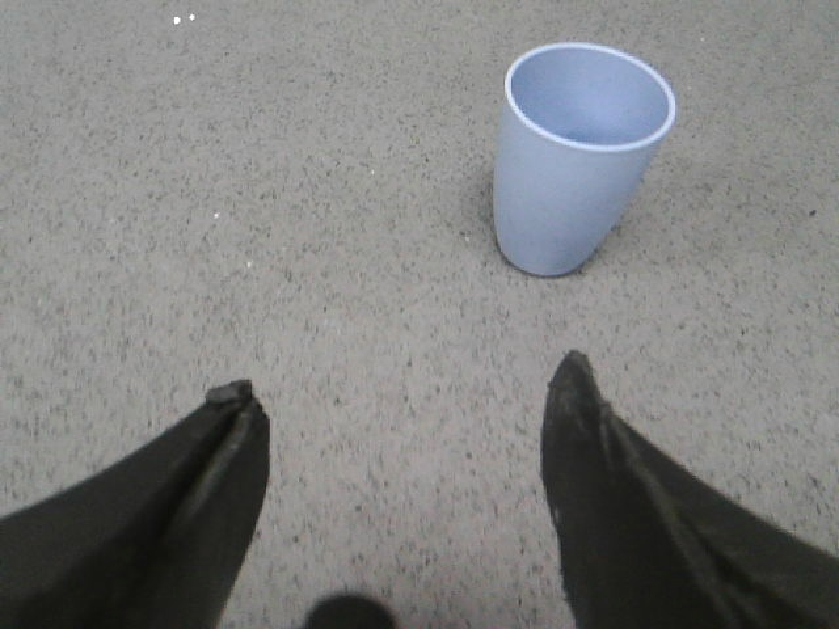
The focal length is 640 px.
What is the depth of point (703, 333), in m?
0.348
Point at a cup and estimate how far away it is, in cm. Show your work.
Position in the image: (590, 112)
Opposite edges: (502, 252), (617, 49)
Size in pixels = √((617 − 502)² + (252 − 49)²) = 233 px
Real size ≈ 11.8 cm
Distance = focal length × real size / size in pixels = 640 × 11.8 / 233 = 32.4 cm
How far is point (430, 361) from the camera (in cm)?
32.9
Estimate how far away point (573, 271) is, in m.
0.371
